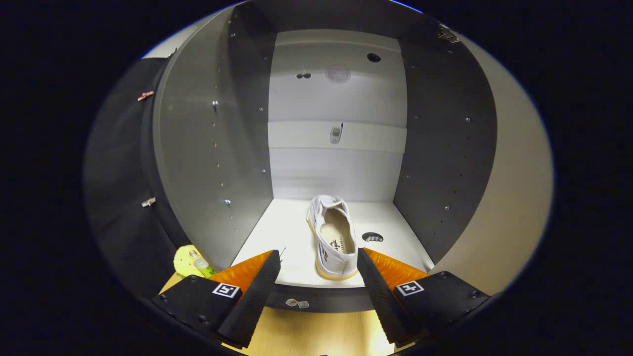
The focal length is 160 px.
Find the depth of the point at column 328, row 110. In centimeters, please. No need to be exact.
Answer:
34 cm.
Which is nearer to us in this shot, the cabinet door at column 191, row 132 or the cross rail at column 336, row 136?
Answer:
The cabinet door.
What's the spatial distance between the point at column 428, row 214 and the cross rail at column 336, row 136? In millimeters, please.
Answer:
283 mm.
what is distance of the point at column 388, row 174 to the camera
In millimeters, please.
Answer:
404 mm.
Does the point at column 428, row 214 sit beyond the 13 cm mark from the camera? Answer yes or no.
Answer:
Yes.
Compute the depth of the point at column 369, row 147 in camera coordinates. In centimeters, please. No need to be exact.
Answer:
37 cm.
